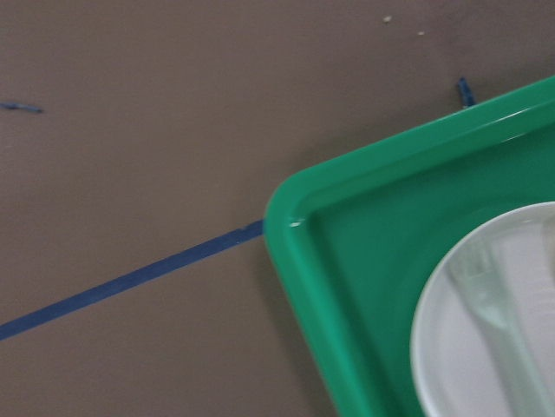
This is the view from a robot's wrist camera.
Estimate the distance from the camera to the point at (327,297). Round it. About 26 cm.
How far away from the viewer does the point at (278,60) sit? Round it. About 27 cm from the camera.
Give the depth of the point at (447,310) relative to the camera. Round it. The point at (447,310) sits about 25 cm away.
